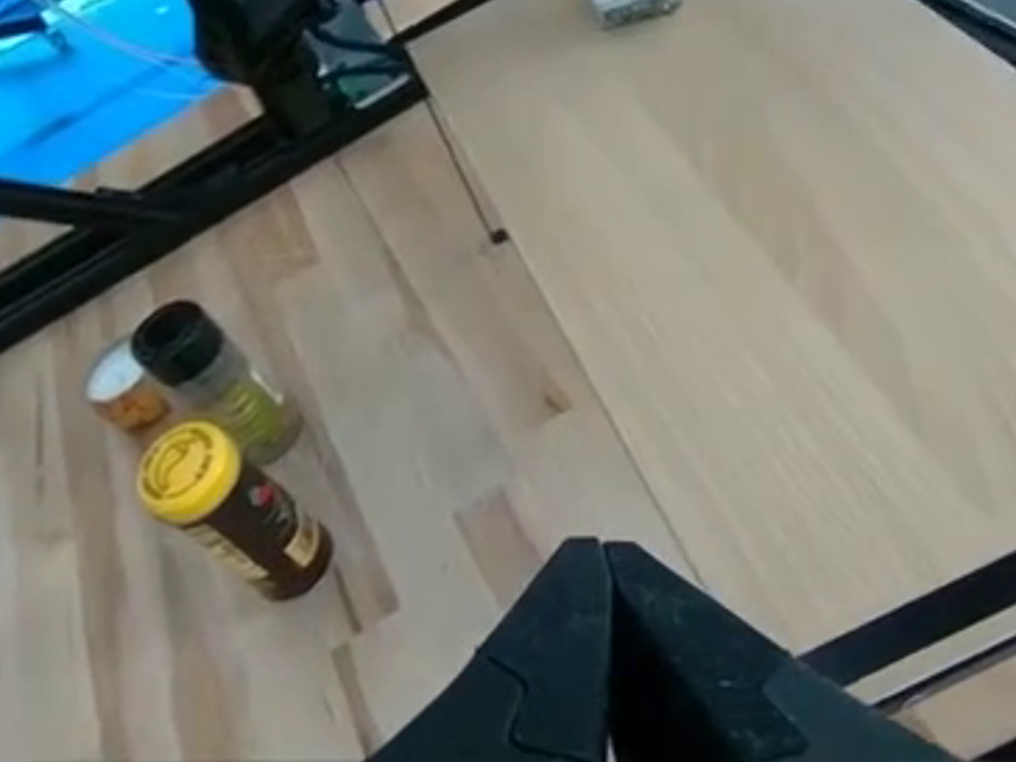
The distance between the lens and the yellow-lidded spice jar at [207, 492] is 40.8cm.
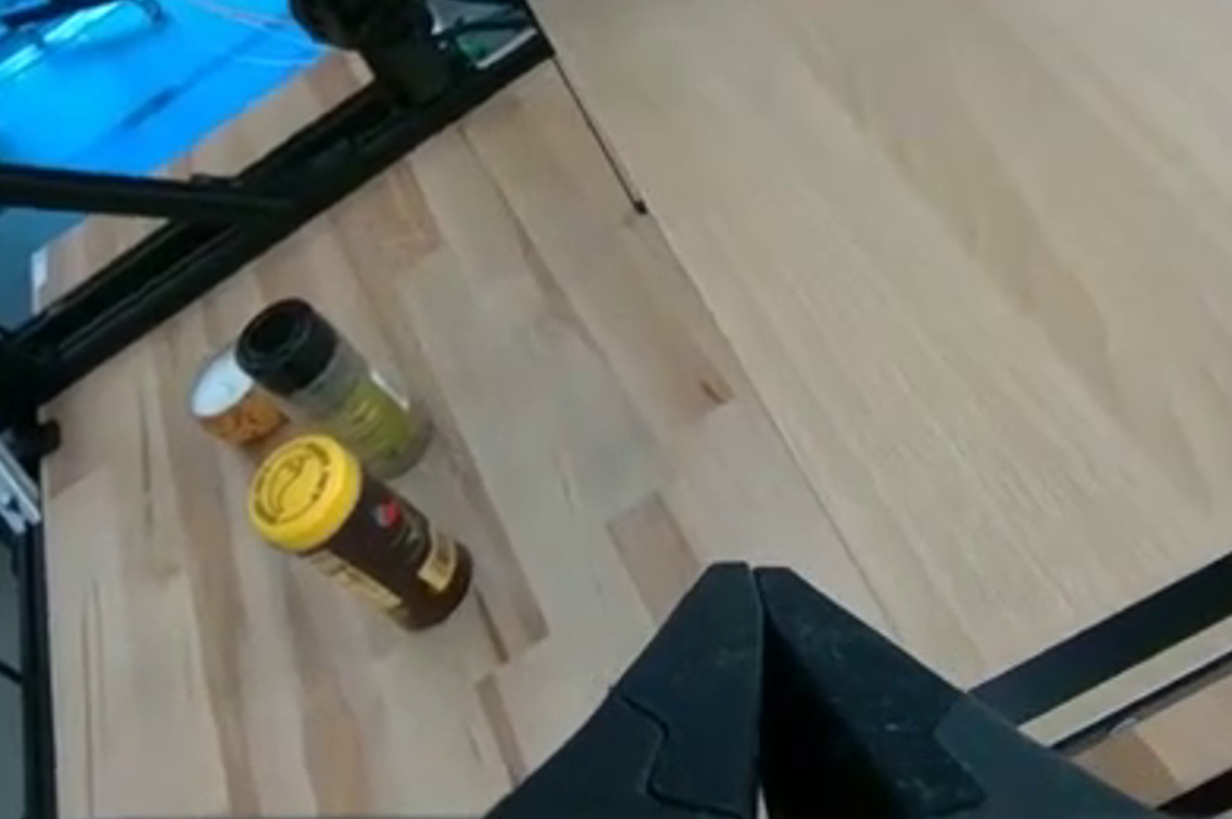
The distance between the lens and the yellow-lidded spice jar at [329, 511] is 41.1cm.
